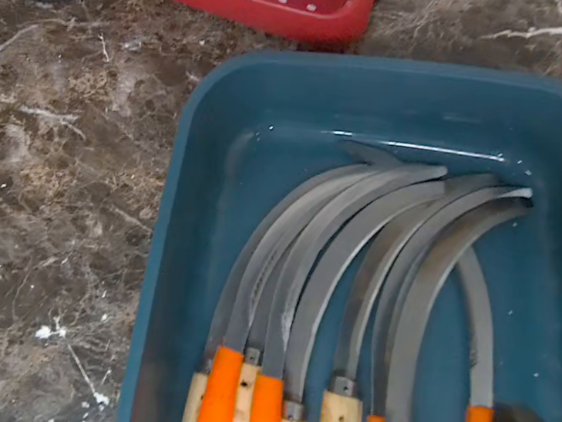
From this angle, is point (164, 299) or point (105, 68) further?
point (105, 68)

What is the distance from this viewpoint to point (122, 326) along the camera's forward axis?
0.34m

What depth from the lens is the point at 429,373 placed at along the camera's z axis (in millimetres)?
328

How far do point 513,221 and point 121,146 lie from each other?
0.27 metres

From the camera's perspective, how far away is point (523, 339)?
33.2cm

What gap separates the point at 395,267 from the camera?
33.4cm

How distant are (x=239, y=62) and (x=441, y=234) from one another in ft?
0.53

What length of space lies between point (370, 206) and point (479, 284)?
77 mm

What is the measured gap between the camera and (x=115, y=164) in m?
0.37

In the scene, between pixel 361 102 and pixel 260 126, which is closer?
pixel 361 102

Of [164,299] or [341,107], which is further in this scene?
[341,107]

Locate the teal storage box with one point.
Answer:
(382,75)

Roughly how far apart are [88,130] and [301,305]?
0.643 feet

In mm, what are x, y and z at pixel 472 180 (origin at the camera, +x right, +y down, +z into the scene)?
(123, -20, 350)

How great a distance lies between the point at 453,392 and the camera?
1.068 feet

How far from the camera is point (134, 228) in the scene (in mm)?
358

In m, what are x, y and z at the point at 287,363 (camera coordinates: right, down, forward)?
(0.003, 0.082, 0.323)

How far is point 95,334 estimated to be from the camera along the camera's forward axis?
0.34m

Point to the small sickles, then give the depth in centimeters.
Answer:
[317,296], 33.0 centimeters
